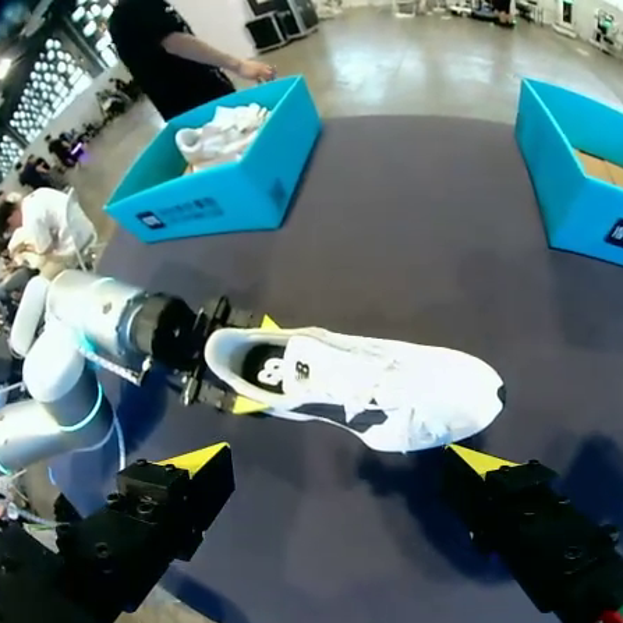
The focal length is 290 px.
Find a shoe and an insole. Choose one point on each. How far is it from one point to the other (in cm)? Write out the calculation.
Shoe: pixel (404, 396), depth: about 24.2 cm
Insole: pixel (261, 365), depth: about 31.5 cm
Difference in the image plane: about 14.3 cm
Depth difference = 31.5 - 24.2 = 7.3 cm
Distance = sqrt(difference in the image plane^2 + depth difference^2) = sqrt(14.3^2 + 7.3^2) = 16.1 cm
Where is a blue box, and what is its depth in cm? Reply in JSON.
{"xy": [162, 202], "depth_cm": 38.4}
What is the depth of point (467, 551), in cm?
24.3
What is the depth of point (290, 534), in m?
0.294
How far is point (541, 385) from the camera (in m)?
0.279
